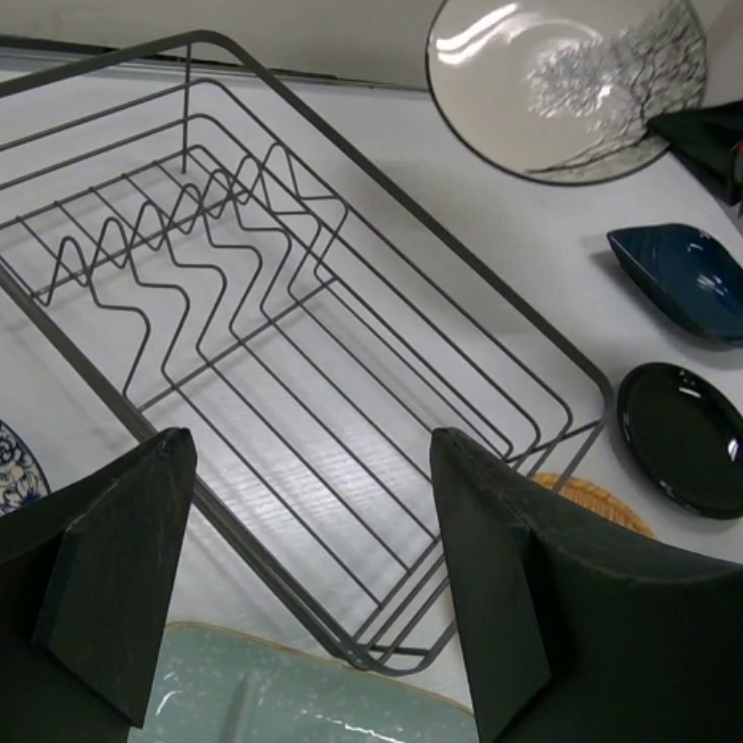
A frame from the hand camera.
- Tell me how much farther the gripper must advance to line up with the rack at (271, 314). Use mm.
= 256
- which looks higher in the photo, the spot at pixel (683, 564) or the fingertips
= the fingertips
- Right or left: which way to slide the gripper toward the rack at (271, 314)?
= left
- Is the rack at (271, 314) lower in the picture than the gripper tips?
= no
